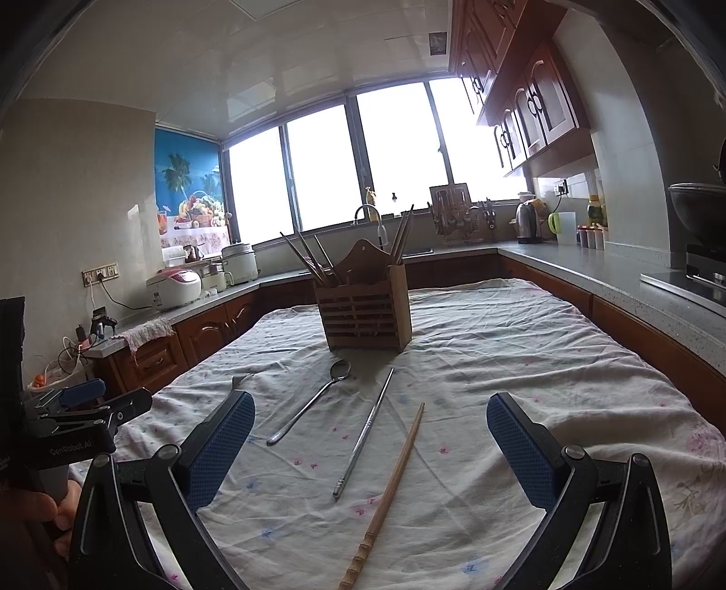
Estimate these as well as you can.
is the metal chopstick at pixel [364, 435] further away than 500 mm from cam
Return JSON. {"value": false}
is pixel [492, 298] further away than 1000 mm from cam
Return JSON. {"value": false}
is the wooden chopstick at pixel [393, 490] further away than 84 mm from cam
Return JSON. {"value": true}
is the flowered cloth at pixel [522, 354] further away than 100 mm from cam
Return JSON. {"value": true}
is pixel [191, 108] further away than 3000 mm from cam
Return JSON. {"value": false}
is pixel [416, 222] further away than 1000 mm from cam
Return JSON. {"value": true}
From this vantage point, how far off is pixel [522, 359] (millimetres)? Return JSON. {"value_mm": 331}
